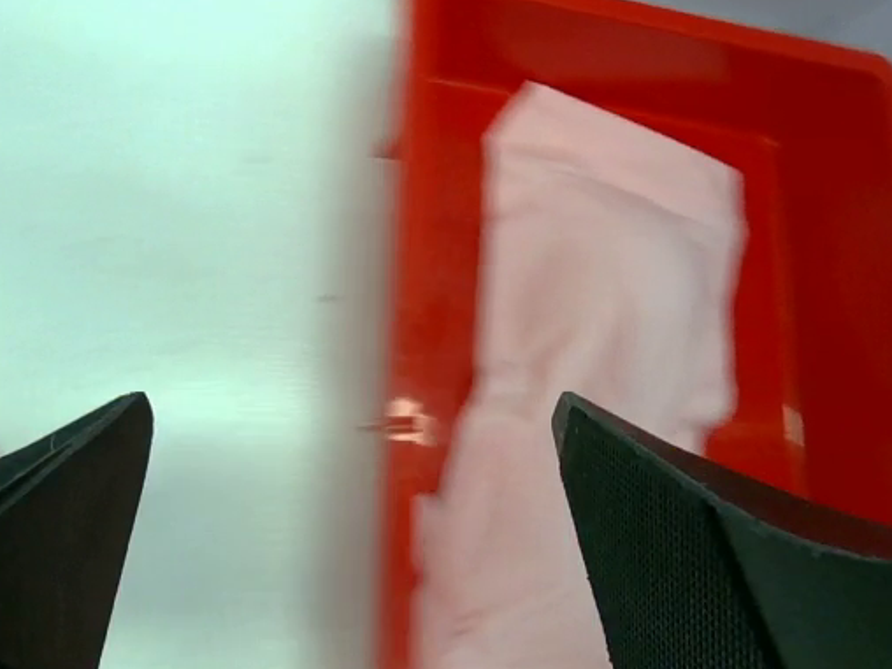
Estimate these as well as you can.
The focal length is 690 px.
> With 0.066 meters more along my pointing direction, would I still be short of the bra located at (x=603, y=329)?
yes
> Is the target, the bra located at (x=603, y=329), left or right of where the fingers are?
From what I can see, right.
